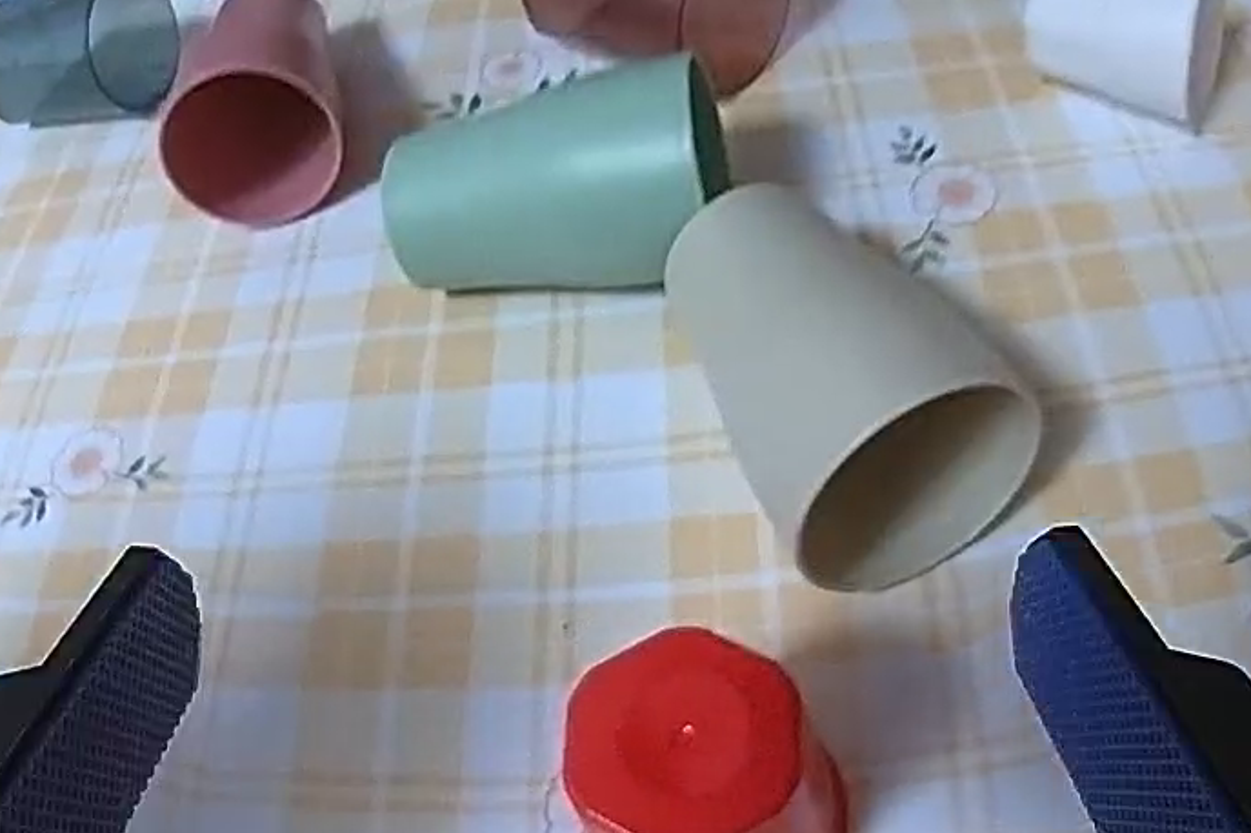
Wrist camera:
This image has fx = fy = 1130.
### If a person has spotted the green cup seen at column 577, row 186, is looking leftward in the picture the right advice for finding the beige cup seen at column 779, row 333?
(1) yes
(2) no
(2) no

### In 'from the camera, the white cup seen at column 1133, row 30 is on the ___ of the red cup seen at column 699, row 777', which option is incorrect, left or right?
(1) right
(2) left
(2) left

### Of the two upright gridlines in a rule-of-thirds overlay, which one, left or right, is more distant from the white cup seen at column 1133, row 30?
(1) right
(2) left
(2) left

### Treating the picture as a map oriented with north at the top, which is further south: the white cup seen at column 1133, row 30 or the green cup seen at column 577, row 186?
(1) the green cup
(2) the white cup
(1) the green cup

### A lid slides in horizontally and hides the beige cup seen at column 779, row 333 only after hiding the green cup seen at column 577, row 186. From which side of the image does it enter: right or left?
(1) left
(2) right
(1) left

